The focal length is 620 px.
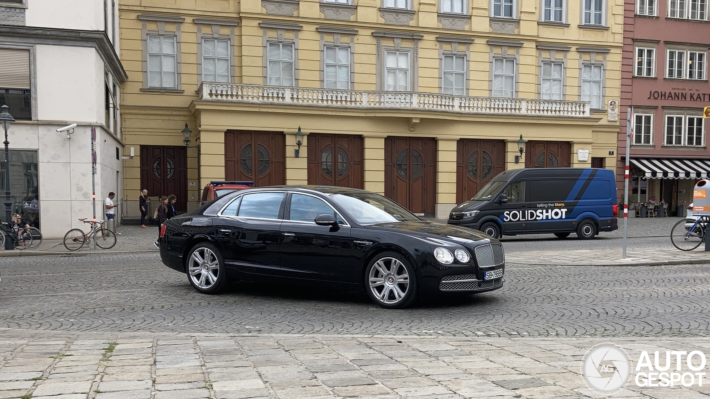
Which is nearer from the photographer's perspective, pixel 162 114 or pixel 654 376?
pixel 654 376

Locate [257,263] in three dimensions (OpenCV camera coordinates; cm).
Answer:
(-135, 89, 865)

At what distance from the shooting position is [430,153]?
101ft

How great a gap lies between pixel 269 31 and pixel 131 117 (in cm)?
747

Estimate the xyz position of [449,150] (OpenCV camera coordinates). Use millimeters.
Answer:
(4629, -2399, 30594)

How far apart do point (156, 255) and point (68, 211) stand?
19.7ft

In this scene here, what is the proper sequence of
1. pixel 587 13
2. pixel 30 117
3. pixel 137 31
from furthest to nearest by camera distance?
pixel 587 13 > pixel 137 31 > pixel 30 117

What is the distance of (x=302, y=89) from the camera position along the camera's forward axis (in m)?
28.1

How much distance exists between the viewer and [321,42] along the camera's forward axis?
2983 cm

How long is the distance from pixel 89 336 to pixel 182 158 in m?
24.3

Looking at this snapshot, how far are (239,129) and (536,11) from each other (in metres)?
16.7

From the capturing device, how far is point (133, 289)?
31.7 ft

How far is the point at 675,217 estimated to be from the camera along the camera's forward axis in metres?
34.9

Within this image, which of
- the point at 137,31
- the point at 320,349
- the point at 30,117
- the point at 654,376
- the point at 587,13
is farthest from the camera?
the point at 587,13

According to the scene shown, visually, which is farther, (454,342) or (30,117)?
(30,117)

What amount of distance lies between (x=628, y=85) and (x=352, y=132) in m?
16.6

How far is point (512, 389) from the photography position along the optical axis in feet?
14.1

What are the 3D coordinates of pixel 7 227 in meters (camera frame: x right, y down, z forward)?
(-9.78, 0.80, 17.56)

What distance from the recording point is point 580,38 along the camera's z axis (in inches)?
1323

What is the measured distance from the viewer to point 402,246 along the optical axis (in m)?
7.66

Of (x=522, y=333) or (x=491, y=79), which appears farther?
(x=491, y=79)

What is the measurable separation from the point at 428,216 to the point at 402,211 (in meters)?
22.1

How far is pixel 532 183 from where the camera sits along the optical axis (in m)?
20.0
